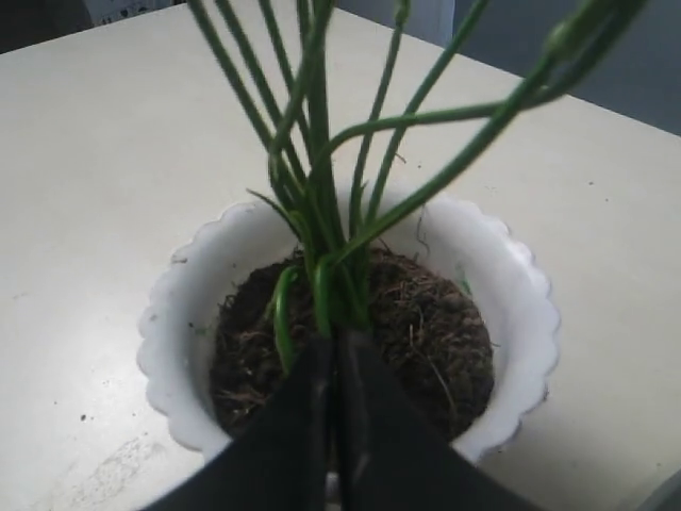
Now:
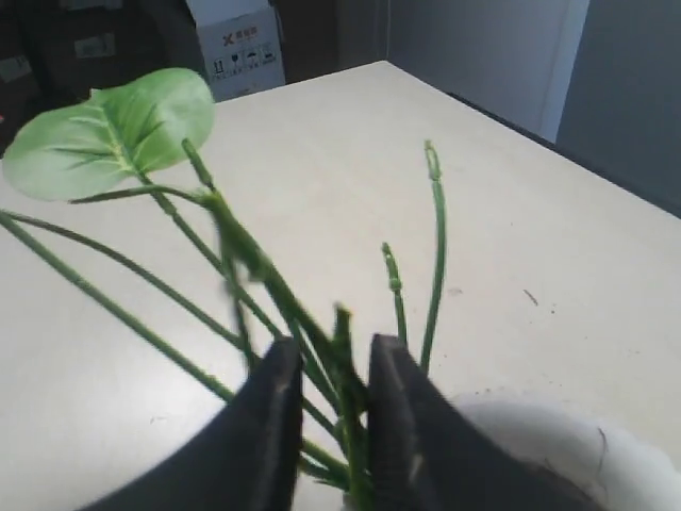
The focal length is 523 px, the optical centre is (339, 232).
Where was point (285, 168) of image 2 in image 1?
[159, 60]
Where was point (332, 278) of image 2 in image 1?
[207, 147]
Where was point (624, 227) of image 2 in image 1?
[491, 82]
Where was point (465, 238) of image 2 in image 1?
[342, 103]
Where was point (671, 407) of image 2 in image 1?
[524, 210]
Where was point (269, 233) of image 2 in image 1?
[141, 116]
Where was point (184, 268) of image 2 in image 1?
[46, 153]
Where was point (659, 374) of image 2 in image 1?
[514, 187]
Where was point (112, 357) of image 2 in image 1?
out of view
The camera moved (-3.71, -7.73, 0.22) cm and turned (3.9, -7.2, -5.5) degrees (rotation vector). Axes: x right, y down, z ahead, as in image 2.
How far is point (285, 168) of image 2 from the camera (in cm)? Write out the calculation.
Match in image 1: (159, 60)
Lens distortion: small
Corrected for the turn = (159, 60) rotated by (-3.9, 7.2, 5.5) degrees = (247, 91)
Disparity in y = 91 - 168 = -77 px
Pixels from centre = 91 - 232 = -141 px
Depth = (focal length * move down - pixels from centre * move ahead) / disparity = (523 * (-7.73) - (-141) * 0.22) / (-77) = (-4042.79 - (-31.02)) / (-77) = -4011.77 / (-77) = 52.1 cm
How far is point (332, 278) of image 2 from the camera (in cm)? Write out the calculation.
Match in image 1: (207, 147)
Lens distortion: small
Corrected for the turn = (207, 147) rotated by (-3.9, 7.2, 5.5) degrees = (283, 176)
Disparity in y = 176 - 278 = -102 px
Pixels from centre = 176 - 232 = -56 px
Depth = (focal length * move down - pixels from centre * move ahead) / disparity = (523 * (-7.73) - (-56) * 0.22) / (-102) = (-4042.79 - (-12.32)) / (-102) = -4030.47 / (-102) = 39.5 cm
